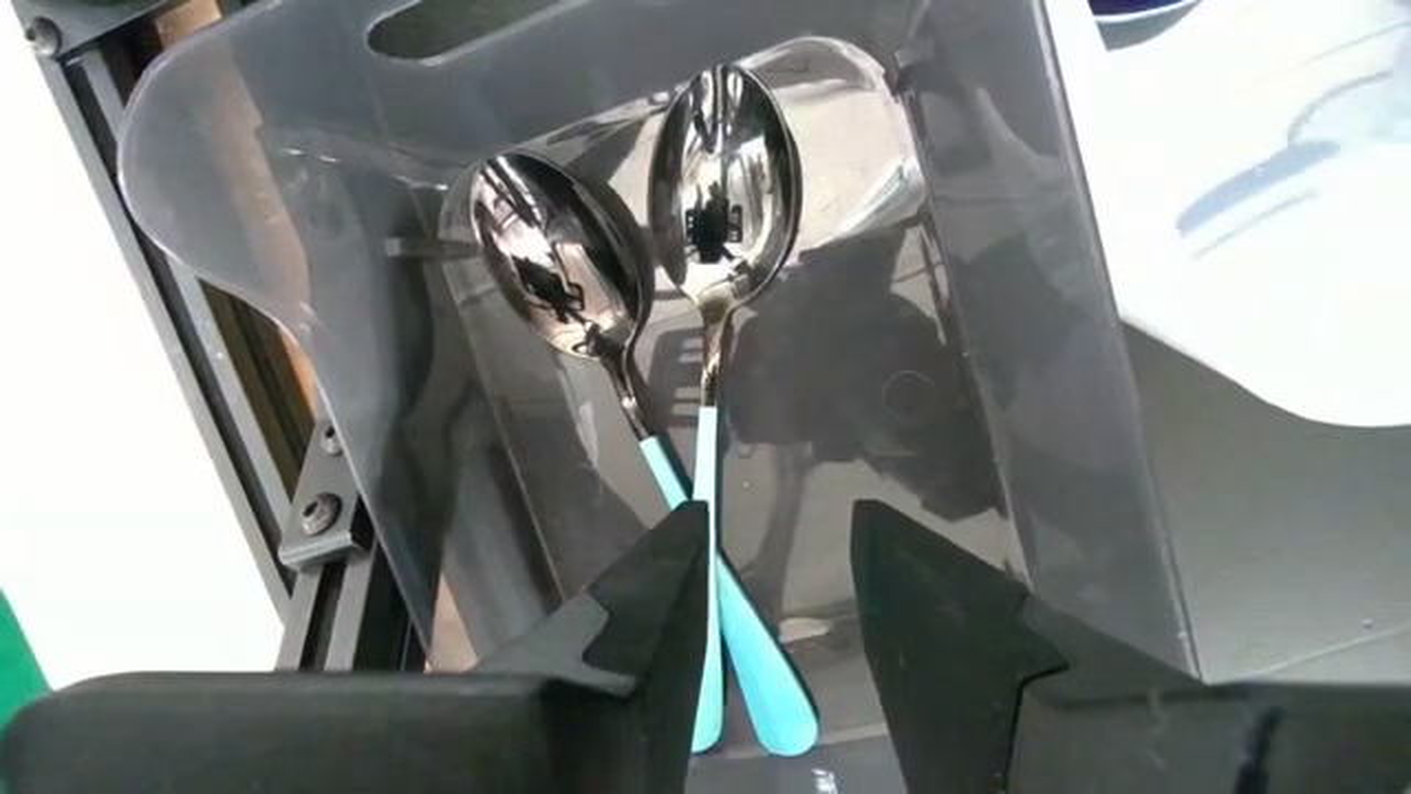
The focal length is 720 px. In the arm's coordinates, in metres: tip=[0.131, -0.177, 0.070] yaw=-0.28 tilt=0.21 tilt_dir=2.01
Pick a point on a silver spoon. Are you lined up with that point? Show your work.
Silver spoon: at (728, 179)
Going straight down, the gripper lands at: (793, 417)
Error right in the image: about -0.016 m
Error up in the image: about 0.060 m
Image right, in the arm's axes = (cos(yaw), sin(yaw)) = (cos(-0.28), sin(-0.28)) = (0.961, -0.276)
Image up, in the arm's axes = (-sin(yaw), cos(yaw)) = (0.276, 0.961)
Move = error right * image right + error up * image up = -0.016 * (0.961, -0.276) + 0.060 * (0.276, 0.961) = (0.001, 0.062) m
New position = tip + move = (0.131, -0.177) + (0.001, 0.062) = (0.132, -0.115) m
Length of the move = sqrt(0.001^2 + 0.062^2) = 0.062 m
Lined up (within 0.02 m)? 0.062 >= 0.02, so no
